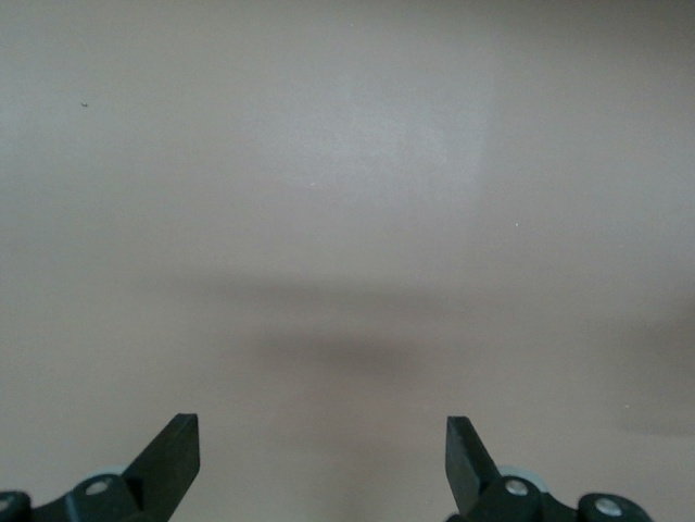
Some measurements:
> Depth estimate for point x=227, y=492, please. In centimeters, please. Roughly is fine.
~62 centimeters.
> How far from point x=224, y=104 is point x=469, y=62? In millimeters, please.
~316 millimeters.
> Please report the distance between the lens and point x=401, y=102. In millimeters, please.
~534 millimeters.
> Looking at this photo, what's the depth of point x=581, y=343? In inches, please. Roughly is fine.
~23 inches.
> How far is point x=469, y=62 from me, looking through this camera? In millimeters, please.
~525 millimeters.
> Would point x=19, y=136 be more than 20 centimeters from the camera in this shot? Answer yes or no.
Yes.
